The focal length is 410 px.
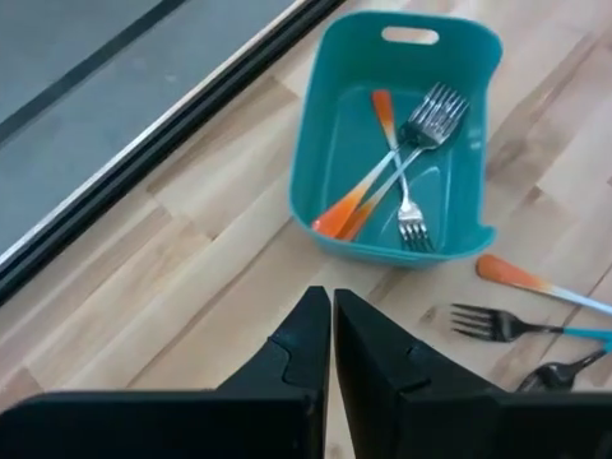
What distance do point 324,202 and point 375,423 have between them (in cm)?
30.7

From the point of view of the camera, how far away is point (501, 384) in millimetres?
319

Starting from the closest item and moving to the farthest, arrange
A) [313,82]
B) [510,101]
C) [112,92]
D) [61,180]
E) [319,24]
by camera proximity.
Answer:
1. [313,82]
2. [510,101]
3. [319,24]
4. [61,180]
5. [112,92]

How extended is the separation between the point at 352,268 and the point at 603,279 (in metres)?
0.204

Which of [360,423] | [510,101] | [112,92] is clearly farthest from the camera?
[112,92]

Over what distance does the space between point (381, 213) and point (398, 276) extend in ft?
0.185

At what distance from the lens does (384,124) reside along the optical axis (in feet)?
1.287

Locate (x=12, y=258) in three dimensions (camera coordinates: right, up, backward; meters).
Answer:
(-0.259, -0.025, -0.352)

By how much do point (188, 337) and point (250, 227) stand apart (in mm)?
109

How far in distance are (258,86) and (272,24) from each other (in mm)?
71

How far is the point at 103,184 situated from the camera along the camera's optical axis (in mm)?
373

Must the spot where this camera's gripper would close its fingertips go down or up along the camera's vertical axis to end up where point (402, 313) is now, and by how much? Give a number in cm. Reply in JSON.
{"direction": "down", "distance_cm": 4.8}

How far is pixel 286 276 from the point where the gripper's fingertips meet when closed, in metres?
0.248

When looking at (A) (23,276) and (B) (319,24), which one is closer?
(A) (23,276)

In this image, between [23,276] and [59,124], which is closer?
[23,276]

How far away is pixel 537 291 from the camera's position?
1.115ft

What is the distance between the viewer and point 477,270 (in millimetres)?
349

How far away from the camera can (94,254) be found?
371mm

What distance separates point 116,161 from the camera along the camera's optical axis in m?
0.386

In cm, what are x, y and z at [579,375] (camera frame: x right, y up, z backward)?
(20.9, -11.2, -31.9)

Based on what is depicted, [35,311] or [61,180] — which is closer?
[35,311]

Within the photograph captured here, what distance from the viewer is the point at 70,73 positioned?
5.011 ft

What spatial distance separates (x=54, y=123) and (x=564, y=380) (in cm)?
166.0

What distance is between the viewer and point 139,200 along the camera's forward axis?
0.386 metres

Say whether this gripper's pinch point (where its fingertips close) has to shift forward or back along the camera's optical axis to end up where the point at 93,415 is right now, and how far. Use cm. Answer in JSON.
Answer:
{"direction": "back", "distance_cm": 7.6}

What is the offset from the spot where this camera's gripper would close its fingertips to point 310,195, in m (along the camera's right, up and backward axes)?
(-0.003, 0.049, -0.238)

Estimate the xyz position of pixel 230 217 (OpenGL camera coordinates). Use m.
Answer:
(-0.070, 0.011, -0.377)
